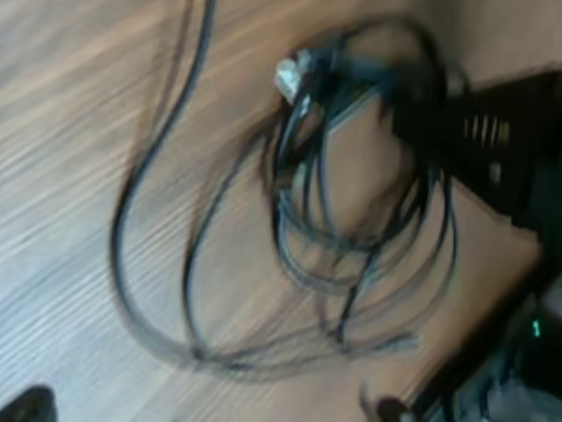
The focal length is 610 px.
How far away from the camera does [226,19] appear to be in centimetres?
26.4

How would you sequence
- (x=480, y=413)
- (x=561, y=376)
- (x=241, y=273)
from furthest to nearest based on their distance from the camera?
(x=480, y=413), (x=561, y=376), (x=241, y=273)

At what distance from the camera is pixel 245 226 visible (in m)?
0.312

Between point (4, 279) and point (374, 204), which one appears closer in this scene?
point (4, 279)

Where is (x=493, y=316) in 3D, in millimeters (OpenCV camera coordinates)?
(177, 89, 530)

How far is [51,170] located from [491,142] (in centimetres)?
20.9

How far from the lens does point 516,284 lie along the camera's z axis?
549mm

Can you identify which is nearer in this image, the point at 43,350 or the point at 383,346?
the point at 43,350

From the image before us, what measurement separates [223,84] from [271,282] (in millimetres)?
118

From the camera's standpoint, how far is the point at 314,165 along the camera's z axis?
33.1 centimetres

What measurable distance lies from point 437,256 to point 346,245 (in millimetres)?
105

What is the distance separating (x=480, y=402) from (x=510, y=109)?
0.292 metres

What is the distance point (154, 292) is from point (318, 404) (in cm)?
17.5

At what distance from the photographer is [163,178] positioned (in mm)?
268

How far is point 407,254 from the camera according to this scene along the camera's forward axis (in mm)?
421

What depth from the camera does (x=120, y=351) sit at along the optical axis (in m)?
0.283

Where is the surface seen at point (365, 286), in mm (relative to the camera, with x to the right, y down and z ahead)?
(53, 49, 400)

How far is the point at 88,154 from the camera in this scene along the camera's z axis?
240 millimetres

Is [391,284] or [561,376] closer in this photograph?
[391,284]

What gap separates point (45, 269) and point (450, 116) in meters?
0.213

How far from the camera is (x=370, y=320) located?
41.7cm

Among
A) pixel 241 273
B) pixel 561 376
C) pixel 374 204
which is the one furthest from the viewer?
pixel 561 376

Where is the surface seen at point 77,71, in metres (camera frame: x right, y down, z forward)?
(-0.078, -0.053, 0.225)
